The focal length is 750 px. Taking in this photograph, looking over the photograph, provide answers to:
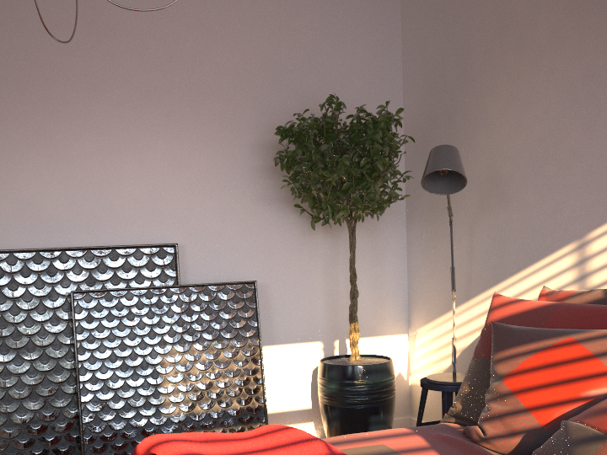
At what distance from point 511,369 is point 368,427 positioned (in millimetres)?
1630

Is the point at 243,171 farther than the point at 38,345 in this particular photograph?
Yes

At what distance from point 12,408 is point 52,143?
141 cm

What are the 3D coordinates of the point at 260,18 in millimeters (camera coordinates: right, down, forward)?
(-255, -1196, 4452)

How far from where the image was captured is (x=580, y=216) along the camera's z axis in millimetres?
3392

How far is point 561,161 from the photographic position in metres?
3.51

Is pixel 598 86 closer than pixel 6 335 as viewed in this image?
Yes

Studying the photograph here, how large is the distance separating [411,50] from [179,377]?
2403mm

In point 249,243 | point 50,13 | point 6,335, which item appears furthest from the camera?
point 249,243

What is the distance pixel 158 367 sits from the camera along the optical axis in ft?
12.9

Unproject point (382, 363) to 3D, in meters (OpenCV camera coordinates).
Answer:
(0.43, 0.74, 4.05)

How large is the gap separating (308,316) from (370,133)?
3.89 feet

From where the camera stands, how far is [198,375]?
3993 mm

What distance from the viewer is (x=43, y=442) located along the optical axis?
375 cm

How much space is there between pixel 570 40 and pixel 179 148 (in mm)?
2058

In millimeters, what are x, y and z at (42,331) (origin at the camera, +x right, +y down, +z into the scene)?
(-1364, 540, 3805)

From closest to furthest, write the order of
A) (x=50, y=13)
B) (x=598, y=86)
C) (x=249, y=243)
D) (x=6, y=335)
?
(x=598, y=86) < (x=6, y=335) < (x=50, y=13) < (x=249, y=243)

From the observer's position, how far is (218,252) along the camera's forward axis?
4.30 meters

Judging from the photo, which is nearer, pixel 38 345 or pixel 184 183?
pixel 38 345

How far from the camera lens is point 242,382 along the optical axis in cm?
408

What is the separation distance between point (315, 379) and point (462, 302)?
3.27 feet

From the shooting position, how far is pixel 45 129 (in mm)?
3962

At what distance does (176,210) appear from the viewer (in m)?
4.22
